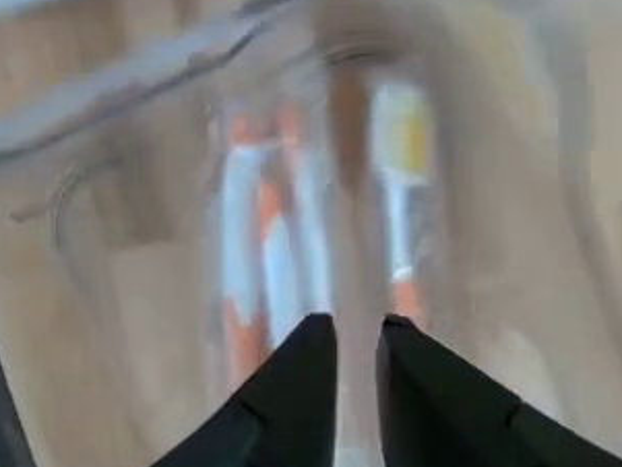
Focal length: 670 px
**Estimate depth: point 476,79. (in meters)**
Roughly 0.214 m.

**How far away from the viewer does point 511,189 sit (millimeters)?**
The depth is 222 mm.

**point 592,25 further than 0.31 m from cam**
Nope

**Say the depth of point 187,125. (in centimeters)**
The depth is 22.3 cm.

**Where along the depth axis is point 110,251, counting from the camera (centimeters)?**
23.6 cm.

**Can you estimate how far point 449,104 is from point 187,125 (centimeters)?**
About 8.6 cm.

